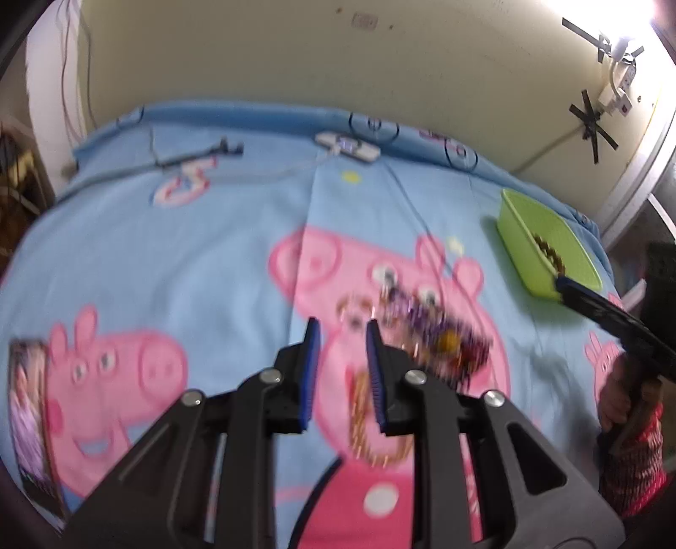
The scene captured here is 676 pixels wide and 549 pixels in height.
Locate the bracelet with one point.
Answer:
(547, 254)

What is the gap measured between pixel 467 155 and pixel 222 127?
1.349 ft

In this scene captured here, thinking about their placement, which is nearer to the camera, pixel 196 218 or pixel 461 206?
pixel 196 218

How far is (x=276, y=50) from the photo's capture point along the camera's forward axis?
0.277 meters

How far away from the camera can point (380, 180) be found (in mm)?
334

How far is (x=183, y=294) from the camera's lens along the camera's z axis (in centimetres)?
17.7

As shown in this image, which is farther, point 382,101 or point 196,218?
point 382,101

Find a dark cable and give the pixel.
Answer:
(199, 154)

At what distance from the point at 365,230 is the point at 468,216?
6.71 inches

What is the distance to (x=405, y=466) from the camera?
13.5 cm

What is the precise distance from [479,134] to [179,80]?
0.534 m

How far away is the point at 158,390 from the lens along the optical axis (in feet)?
0.421

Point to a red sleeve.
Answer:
(630, 448)

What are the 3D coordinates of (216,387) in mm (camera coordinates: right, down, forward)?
(-81, 78, 143)

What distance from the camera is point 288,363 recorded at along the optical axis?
84 millimetres

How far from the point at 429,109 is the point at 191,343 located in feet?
1.469

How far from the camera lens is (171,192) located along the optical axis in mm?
243

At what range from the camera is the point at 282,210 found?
256 millimetres

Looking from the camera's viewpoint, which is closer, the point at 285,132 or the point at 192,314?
the point at 192,314

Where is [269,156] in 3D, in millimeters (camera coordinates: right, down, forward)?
(-97, -149, 317)

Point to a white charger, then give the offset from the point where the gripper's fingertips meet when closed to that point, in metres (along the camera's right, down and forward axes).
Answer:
(349, 146), offset (0.012, -0.217, 0.229)

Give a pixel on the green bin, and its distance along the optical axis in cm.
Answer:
(522, 247), 26.2 cm
